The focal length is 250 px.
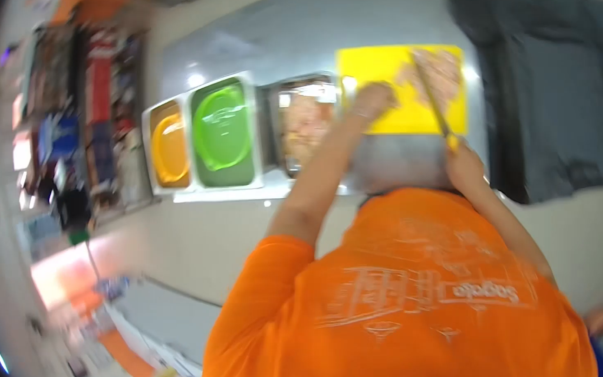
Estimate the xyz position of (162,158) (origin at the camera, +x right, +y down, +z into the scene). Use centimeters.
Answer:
(-52.3, -10.1, 83.5)

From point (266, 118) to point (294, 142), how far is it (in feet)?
0.406

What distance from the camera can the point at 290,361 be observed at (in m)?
0.191

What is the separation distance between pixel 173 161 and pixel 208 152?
0.592ft

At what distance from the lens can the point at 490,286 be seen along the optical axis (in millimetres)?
192

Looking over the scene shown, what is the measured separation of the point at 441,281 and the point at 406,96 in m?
0.502

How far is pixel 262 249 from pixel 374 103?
0.402m

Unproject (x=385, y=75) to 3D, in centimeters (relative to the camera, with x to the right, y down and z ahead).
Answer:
(21.2, -29.5, 58.2)

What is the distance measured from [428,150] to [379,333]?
0.523m

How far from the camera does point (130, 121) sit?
2.043 meters

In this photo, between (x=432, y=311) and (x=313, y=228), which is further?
(x=313, y=228)

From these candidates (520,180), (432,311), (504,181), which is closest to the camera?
(432,311)

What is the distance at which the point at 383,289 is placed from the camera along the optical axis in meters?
0.237

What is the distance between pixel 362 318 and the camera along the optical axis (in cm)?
21.3

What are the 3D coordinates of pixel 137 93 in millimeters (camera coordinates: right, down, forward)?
(-1636, -870, 1937)

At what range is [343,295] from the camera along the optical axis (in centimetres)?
24.0

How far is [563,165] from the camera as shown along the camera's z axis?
0.338 metres

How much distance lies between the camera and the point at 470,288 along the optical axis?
202 millimetres

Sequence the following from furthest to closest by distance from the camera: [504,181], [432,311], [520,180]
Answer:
[504,181] > [520,180] > [432,311]

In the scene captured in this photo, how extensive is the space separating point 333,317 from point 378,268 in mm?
80

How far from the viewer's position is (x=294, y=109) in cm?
71.3

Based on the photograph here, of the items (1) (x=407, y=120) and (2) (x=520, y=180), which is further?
(1) (x=407, y=120)
